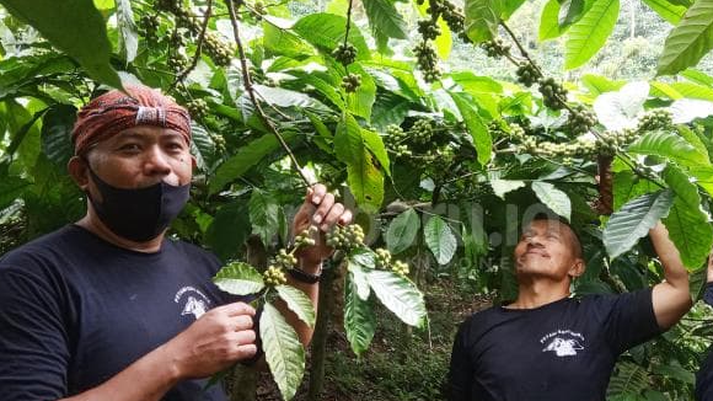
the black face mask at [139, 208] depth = 1.34 m
